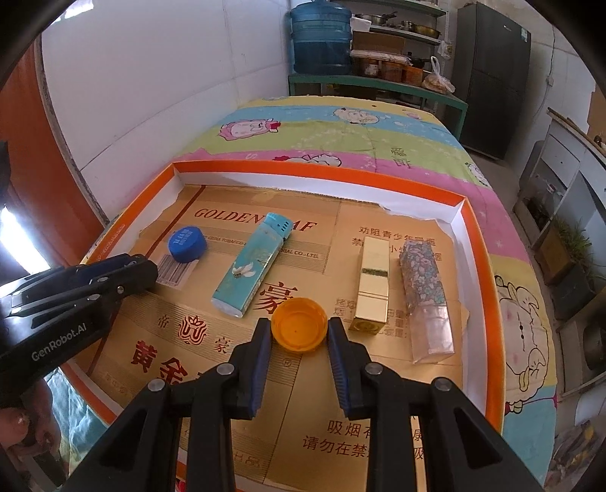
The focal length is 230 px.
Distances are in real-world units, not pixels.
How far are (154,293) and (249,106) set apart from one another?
508 millimetres

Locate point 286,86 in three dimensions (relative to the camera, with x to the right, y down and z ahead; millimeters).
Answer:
(-64, -763, 781)

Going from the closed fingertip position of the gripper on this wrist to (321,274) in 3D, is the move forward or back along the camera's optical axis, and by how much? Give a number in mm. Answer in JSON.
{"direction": "forward", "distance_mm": 25}

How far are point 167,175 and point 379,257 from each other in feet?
0.747

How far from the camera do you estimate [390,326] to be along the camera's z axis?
0.428ft

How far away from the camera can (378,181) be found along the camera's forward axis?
180mm

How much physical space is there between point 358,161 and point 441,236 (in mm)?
139

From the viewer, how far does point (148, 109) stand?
243 mm

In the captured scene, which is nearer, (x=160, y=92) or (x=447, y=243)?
(x=447, y=243)

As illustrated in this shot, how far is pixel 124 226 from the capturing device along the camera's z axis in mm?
170

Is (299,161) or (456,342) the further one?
(299,161)

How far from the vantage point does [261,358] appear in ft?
0.298

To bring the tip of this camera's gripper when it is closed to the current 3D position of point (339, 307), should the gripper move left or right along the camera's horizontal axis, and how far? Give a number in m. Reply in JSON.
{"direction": "right", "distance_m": 0.022}

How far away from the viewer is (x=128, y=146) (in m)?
0.234

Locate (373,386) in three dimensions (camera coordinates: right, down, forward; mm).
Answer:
(25, 43, 71)

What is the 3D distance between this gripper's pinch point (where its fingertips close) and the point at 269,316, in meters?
0.022

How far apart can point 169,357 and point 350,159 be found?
0.888 ft

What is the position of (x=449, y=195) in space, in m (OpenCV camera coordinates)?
(0.128, -0.059, 0.165)

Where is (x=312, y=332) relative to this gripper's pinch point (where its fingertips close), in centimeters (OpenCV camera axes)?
(0.5, 0.0, -0.8)

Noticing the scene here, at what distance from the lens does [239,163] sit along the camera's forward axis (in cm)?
20.2

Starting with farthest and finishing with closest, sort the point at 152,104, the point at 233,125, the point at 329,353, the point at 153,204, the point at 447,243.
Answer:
the point at 233,125 > the point at 152,104 > the point at 153,204 > the point at 447,243 > the point at 329,353

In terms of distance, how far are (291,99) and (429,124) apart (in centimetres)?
33.7

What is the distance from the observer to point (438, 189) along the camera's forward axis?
0.166 m

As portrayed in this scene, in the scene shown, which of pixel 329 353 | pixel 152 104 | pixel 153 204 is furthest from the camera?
pixel 152 104

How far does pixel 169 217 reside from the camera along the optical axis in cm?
20.3

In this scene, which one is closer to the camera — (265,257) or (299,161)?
(265,257)

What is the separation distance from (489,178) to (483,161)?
1.099 ft
